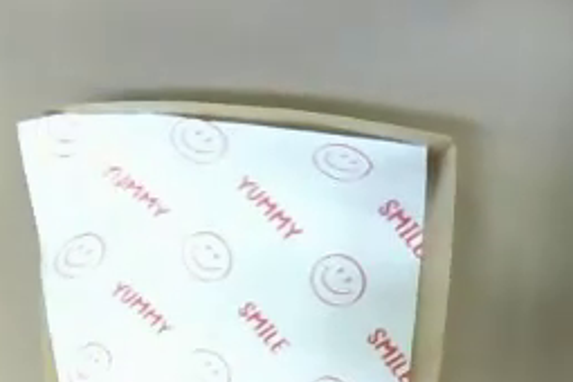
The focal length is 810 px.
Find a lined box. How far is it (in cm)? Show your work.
Position in the image: (434, 320)
Opposite edges: (43, 311), (441, 350)
Size in pixels = sqrt((441 - 43)**2 + (350 - 311)**2) = 400 px
Actual size ~ 13.4 cm
Distance = focal length * actual size / size in pixels = 810 * 13.4 / 400 = 27.1 cm
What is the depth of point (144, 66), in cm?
26.6
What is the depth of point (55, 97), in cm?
27.8
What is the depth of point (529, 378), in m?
0.257
